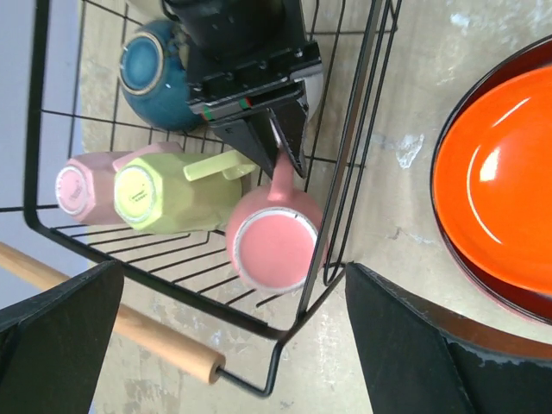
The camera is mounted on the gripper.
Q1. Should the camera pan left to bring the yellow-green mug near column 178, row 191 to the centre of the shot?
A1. yes

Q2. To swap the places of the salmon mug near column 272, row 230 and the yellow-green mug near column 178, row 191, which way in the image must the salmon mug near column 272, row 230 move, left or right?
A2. left

